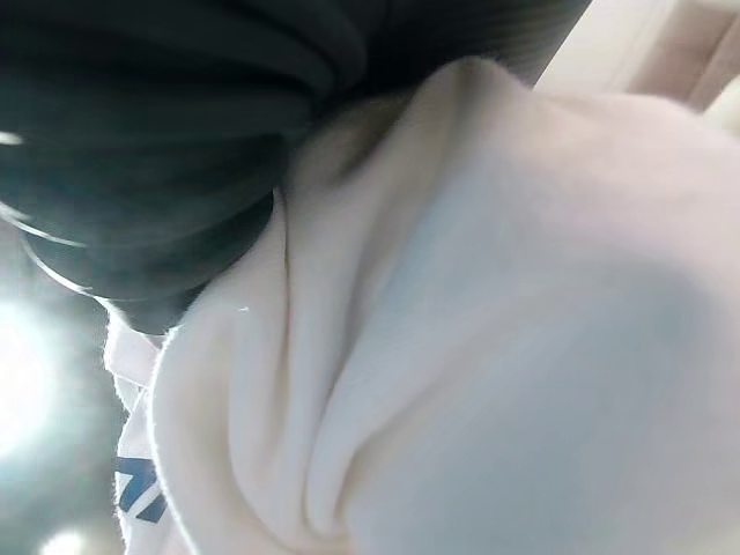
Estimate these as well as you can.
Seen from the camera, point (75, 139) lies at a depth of 5.5 cm.
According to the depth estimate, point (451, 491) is 8.5 cm from the camera.
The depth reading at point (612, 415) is 7.9 cm.
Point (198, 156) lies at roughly 6.5 cm from the camera.
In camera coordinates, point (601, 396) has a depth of 8.0 cm.
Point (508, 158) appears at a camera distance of 8.4 cm.
